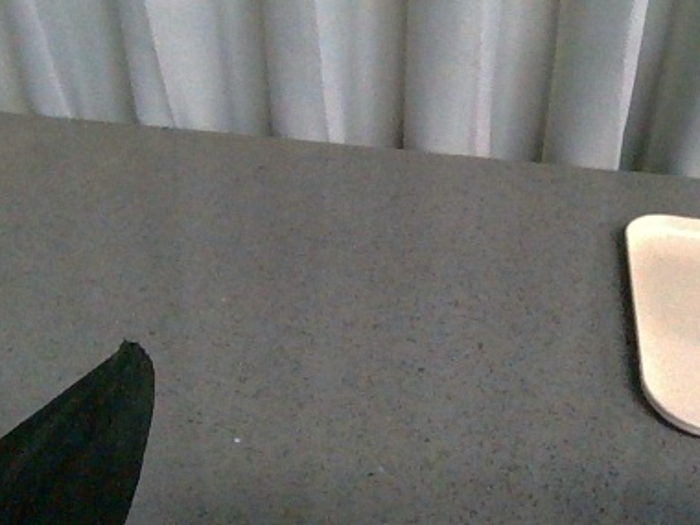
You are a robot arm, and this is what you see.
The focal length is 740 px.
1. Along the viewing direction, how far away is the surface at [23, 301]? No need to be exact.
The camera is 0.50 meters from the surface at [23, 301].
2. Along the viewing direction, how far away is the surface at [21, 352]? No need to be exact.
The camera is 0.46 meters from the surface at [21, 352].
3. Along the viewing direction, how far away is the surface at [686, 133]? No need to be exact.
The camera is 0.63 meters from the surface at [686, 133].
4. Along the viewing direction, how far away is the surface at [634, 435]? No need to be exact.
The camera is 0.40 meters from the surface at [634, 435].
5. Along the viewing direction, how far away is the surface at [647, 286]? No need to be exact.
The camera is 0.51 meters from the surface at [647, 286].
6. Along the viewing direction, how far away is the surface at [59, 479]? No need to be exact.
The camera is 0.08 meters from the surface at [59, 479].
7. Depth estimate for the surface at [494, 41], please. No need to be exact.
0.63 meters, roughly.
